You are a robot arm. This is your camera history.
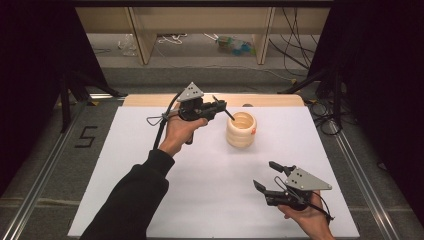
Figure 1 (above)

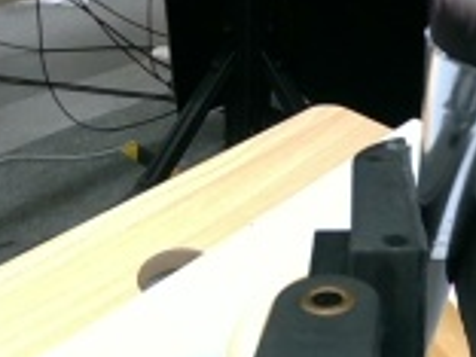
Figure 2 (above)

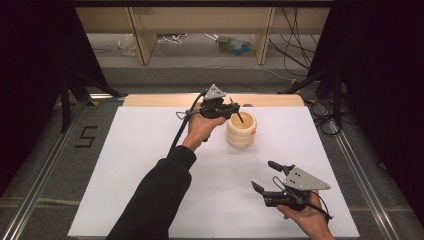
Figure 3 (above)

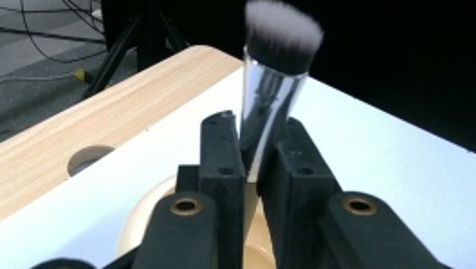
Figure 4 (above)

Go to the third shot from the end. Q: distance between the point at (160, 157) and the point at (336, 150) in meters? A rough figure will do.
about 0.93 meters
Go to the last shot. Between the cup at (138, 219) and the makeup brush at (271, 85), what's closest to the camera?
the makeup brush
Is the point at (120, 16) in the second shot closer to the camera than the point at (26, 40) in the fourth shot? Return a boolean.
false
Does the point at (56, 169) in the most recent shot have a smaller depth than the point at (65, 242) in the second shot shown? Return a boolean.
true
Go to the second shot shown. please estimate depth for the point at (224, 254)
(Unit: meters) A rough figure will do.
about 0.42 meters
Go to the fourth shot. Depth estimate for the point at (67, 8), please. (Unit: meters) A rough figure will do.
about 1.88 meters
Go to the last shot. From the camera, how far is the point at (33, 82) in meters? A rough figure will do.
about 1.42 meters
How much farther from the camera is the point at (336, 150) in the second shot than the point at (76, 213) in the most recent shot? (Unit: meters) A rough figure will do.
0.27 meters
